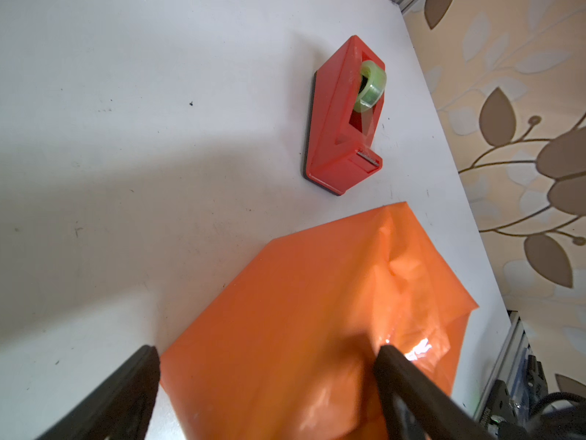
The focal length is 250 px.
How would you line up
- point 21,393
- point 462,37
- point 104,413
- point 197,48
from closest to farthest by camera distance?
point 104,413 < point 21,393 < point 197,48 < point 462,37

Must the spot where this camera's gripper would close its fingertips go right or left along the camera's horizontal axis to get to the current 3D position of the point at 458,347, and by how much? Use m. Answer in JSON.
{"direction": "right", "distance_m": 0.090}

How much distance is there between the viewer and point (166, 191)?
18.5cm

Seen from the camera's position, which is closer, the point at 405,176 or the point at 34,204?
the point at 34,204

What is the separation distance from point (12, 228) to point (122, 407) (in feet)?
0.451

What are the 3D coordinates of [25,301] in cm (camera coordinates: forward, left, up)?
(12.5, 15.3, -4.4)

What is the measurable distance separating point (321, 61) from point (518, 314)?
0.686 metres

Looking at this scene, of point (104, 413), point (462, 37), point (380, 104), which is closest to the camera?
point (104, 413)

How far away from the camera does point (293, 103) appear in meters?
0.298

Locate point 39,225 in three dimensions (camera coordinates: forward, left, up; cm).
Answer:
(13.5, 15.6, -0.3)

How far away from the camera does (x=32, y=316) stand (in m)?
0.126

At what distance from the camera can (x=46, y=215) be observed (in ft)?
0.452

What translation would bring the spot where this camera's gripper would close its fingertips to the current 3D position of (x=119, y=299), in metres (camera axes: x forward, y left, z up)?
(0.060, 0.106, 0.001)

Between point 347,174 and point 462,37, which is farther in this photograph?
point 462,37

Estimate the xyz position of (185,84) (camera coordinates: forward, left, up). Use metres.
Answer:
(0.214, 0.099, 0.115)

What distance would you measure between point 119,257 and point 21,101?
0.112 metres

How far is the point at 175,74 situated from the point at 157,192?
0.347ft

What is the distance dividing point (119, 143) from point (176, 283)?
107 millimetres

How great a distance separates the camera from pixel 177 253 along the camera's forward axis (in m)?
0.182

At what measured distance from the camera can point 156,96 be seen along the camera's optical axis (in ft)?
0.643

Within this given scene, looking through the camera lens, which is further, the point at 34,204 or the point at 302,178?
the point at 302,178

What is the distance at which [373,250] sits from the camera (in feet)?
0.425

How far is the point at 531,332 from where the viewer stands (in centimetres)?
61.5

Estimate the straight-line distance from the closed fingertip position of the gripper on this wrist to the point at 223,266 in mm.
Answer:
120

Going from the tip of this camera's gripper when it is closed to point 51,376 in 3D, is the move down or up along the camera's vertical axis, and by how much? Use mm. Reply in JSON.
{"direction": "down", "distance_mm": 33}

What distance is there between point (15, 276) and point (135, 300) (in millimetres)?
64

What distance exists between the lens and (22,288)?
12.5 cm
